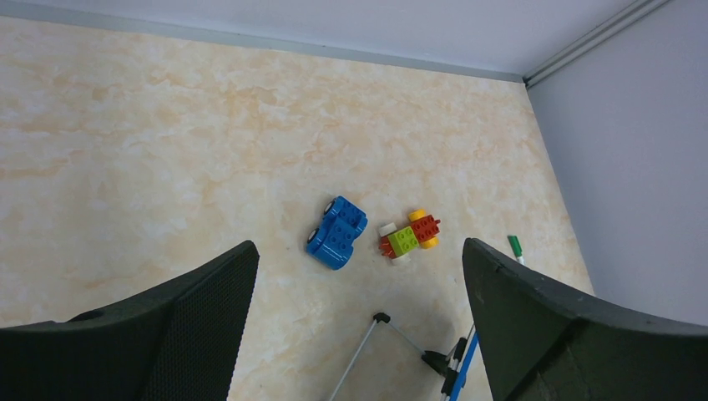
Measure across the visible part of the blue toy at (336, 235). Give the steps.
Real span ≈ 9.4 cm
Opposite edges: (321, 262), (353, 205)
Span in the image = √((353 - 321)² + (262 - 205)²) = 65 px
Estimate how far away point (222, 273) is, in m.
0.108
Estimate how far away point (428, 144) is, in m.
0.652
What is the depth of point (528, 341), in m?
0.089
